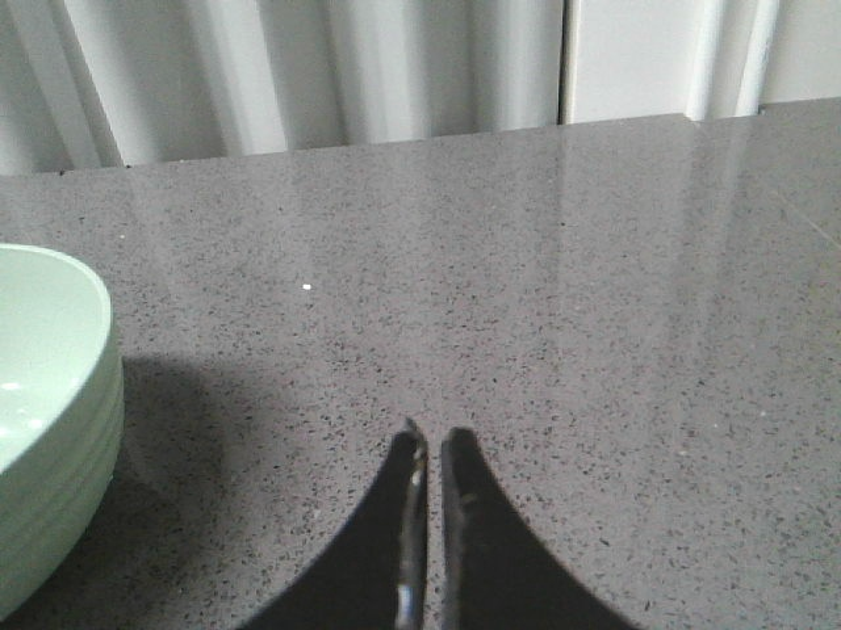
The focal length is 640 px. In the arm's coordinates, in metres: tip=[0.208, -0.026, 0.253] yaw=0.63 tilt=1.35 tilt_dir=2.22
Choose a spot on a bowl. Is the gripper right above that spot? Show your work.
Bowl: pixel (59, 355)
Going straight down, the gripper lands: below the picture
Gap right in the picture ≈ -0.177 m
Gap up in the picture ≈ 0.163 m
Picture right, in the arm's axes = (cos(yaw), sin(yaw)) = (cos(0.63), sin(0.63)) = (0.808, 0.589)
Picture up, in the arm's axes = (-sin(yaw), cos(yaw)) = (-0.589, 0.808)
Move = gap right × picture right + gap up × picture up = -0.177 × (0.808, 0.589) + 0.163 × (-0.589, 0.808) = (-0.239, 0.027) m
New position = tip + move = (0.208, -0.026) + (-0.239, 0.027) = (-0.031, 0.001) m
Distance to move = √((-0.239)² + 0.027²) = 0.241 m
Lined up (within 0.02 m)? 0.241 ≥ 0.02, so no
